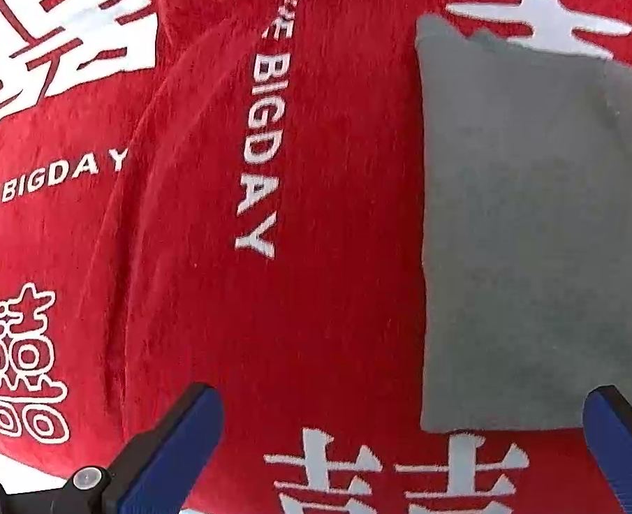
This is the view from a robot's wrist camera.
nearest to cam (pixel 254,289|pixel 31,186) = pixel 254,289
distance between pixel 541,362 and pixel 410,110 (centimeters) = 22
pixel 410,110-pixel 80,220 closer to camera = pixel 410,110
